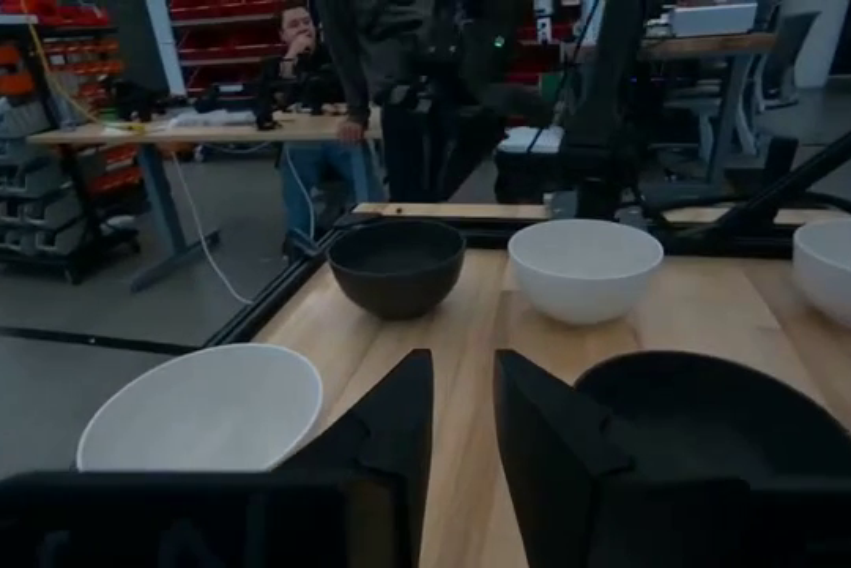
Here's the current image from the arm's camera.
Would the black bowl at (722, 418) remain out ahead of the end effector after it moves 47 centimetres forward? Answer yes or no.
no

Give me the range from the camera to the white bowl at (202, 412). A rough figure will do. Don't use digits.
thirty-eight centimetres

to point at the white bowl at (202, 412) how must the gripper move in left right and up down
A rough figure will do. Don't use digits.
eighteen centimetres to the left, then sixteen centimetres down

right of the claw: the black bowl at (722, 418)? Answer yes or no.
yes

